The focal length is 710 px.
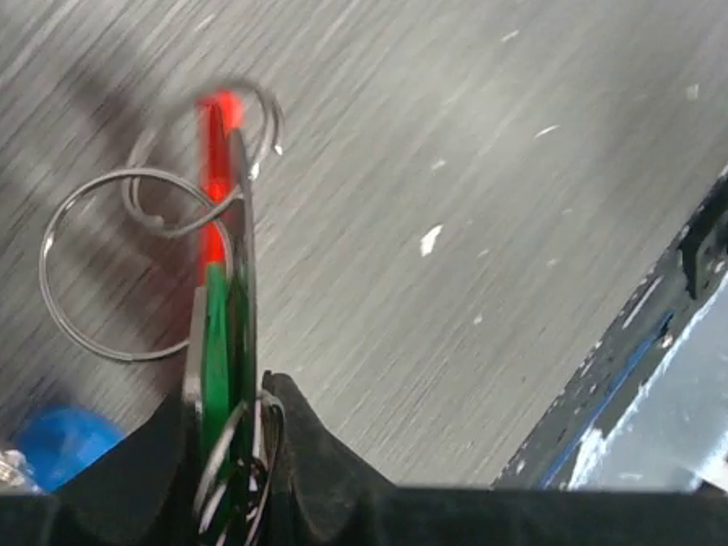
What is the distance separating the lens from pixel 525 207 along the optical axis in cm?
28.3

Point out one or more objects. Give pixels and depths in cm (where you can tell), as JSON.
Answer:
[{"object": "flat green key", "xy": [217, 344], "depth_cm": 13.2}, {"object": "table", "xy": [533, 92], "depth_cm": 25.3}, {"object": "blue key", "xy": [59, 442], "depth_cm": 15.5}, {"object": "keyring", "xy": [215, 165]}]

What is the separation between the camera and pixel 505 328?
12.41 inches

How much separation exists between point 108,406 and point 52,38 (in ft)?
0.292

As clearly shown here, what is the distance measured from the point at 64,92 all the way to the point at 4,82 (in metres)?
0.012

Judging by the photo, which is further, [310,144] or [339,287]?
[339,287]

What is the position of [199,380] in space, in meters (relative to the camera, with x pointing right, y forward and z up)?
(-0.030, 0.123, -0.019)

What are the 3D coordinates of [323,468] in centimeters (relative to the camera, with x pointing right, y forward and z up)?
(-0.5, 8.9, -2.5)

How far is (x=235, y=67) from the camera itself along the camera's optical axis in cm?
15.6

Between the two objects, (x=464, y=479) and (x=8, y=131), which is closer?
(x=8, y=131)

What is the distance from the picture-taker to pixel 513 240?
28.7 cm

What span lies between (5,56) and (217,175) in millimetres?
52

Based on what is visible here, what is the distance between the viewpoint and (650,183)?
365 mm

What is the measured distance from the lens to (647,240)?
39.8 centimetres

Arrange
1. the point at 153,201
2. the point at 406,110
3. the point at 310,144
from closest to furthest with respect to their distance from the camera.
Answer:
the point at 153,201, the point at 310,144, the point at 406,110

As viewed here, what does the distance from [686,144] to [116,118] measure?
31.8 centimetres

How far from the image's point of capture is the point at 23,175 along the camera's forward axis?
128 millimetres

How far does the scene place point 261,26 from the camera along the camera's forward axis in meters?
0.157
